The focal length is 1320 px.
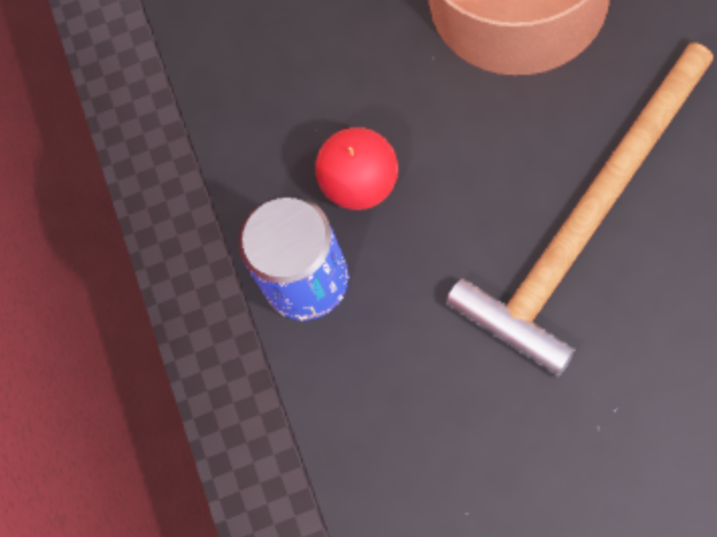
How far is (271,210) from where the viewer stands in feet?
3.431

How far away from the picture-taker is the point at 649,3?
1.185 m

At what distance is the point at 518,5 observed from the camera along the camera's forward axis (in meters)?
1.197

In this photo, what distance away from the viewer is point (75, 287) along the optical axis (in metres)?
1.419

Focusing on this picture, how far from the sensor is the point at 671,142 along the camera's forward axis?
114.0 cm

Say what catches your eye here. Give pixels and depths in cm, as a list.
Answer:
- can [293,257]: 103.1 cm
- hammer [578,229]: 109.8 cm

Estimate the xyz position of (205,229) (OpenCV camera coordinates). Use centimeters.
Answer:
(-21.4, -5.5, 183.8)

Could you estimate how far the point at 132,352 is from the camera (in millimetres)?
1594

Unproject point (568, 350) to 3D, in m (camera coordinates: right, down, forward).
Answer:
(0.170, 0.066, 1.068)

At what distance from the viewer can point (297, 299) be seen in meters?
1.070

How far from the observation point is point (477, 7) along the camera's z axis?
1201 mm

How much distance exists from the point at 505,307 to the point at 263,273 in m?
0.206
